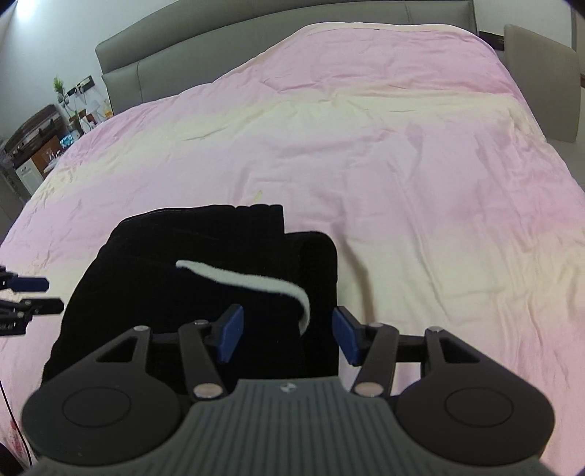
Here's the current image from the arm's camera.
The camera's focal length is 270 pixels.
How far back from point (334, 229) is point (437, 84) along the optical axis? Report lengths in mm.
My estimate is 207 mm.
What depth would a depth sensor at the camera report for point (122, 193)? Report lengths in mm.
Around 505 mm.
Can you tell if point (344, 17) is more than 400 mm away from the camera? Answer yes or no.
Yes
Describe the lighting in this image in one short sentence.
The scene is brightly and fairly evenly lit, with soft shadows.
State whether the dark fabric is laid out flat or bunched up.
Bunched up, loosely folded
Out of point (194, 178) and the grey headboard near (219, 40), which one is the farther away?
That would be the grey headboard near (219, 40).
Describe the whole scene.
A bed with a pale pinkish sheet and a grey headboard fills most of the view, with a bunched-up piece of dark fabric with a light stripe lying on it. A black gripper with blue-tipped fingers reaches in from the bottom edge. Part of another dark device shows at the left edge, and some small items and furniture are visible in the upper left background.
